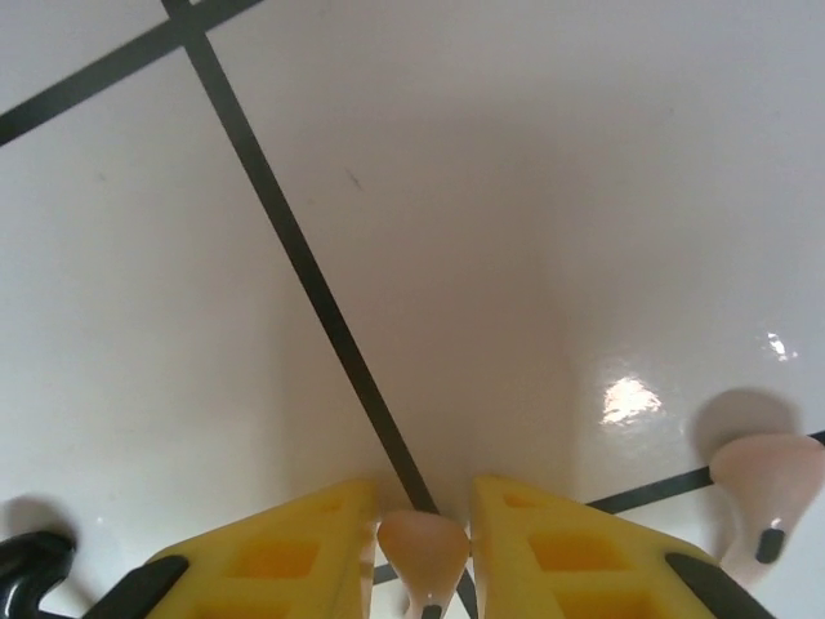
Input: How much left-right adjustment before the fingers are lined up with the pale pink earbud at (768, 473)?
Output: Estimate: 5 cm to the right.
